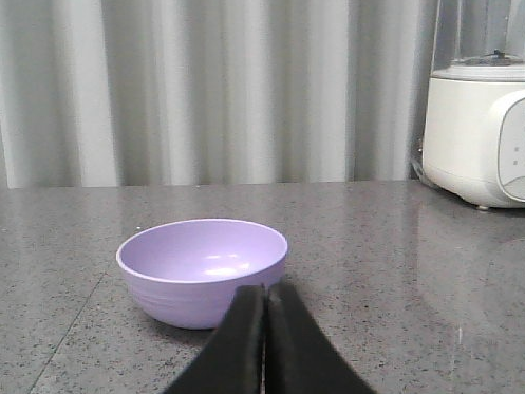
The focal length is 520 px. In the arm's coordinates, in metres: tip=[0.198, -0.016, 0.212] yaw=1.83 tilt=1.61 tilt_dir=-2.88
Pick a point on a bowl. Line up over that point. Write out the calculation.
Bowl: at (185, 267)
Spot straight below the gripper: below the image
Error right in the image ~ -0.070 m
Error up in the image ~ 0.308 m
Image right, in the arm's axes = (cos(yaw), sin(yaw)) = (cos(1.83), sin(1.83)) = (-0.256, 0.967)
Image up, in the arm's axes = (-sin(yaw), cos(yaw)) = (-0.967, -0.256)
Move = error right * image right + error up * image up = -0.070 * (-0.256, 0.967) + 0.308 * (-0.967, -0.256) = (-0.280, -0.147) m
Goal = tip + move = (0.198, -0.016) + (-0.280, -0.147) = (-0.082, -0.163) m
Length of the move = sqrt((-0.280)**2 + (-0.147)**2) = 0.316 m
Lined up already (within 0.02 m)? 0.316 >= 0.02, so no
